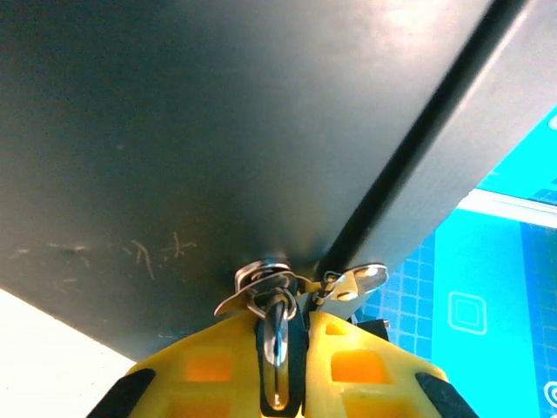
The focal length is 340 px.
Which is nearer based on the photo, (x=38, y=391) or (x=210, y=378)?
(x=210, y=378)

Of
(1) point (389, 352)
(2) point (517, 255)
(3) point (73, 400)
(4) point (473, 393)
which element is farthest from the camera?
(2) point (517, 255)

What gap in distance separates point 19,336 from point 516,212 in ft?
2.996

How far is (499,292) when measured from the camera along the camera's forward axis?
700 mm

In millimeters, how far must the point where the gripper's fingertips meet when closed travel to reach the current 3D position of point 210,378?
27

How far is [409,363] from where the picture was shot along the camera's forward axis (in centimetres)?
6.5

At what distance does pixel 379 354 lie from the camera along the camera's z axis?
0.068 metres

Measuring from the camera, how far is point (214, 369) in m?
0.071

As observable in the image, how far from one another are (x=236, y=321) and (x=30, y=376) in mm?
117

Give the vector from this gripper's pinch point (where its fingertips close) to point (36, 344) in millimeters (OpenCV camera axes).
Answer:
(-102, 22, 46)

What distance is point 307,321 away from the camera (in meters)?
0.085

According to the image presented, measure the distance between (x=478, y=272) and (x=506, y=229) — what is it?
136 mm

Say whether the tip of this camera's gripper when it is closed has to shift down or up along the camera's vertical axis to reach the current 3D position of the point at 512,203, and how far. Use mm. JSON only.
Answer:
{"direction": "up", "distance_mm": 46}

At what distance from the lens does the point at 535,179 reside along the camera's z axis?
2.319 ft

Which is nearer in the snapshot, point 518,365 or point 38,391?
point 38,391

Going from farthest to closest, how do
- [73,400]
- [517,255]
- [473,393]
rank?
[517,255]
[473,393]
[73,400]

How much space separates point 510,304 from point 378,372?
2.594ft

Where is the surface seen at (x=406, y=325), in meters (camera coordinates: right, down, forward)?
(0.253, 0.230, 0.665)

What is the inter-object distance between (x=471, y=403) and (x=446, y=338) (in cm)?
11.3

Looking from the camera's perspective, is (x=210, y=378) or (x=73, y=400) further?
(x=73, y=400)

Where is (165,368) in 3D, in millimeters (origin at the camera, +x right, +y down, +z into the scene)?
(-21, 30, 63)

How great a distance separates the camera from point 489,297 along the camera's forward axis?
695 mm

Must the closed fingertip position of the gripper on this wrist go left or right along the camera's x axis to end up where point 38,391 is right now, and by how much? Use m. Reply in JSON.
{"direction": "left", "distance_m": 0.107}

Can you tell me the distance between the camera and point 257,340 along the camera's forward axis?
0.244 ft

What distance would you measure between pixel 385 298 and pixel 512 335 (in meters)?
0.255

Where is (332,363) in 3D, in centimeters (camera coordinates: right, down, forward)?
(1.1, 3.1, 6.7)

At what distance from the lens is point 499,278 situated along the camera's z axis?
713mm
